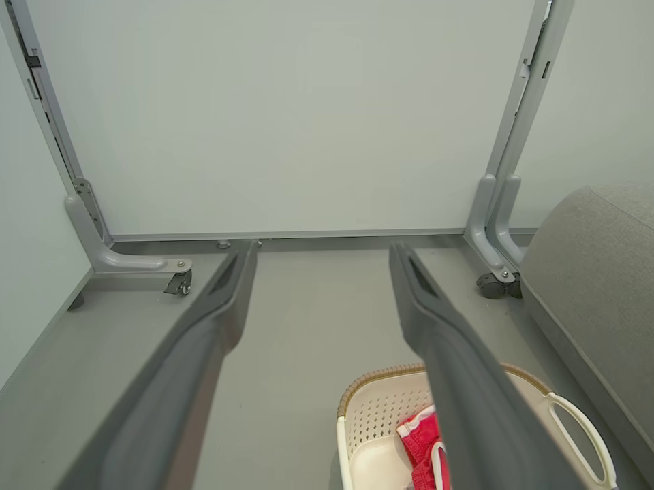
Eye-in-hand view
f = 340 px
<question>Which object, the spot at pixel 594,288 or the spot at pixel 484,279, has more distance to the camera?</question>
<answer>spot at pixel 484,279</answer>
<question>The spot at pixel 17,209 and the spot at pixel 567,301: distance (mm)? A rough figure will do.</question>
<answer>928</answer>
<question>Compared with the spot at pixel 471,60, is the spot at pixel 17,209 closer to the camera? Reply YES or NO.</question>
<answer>YES</answer>
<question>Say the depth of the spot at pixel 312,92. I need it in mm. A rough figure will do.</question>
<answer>676</answer>
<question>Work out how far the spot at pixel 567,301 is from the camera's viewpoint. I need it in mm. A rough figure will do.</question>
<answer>580</answer>
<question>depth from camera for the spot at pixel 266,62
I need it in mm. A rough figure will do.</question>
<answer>633</answer>
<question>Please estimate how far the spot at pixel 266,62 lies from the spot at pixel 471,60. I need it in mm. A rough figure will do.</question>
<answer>417</answer>
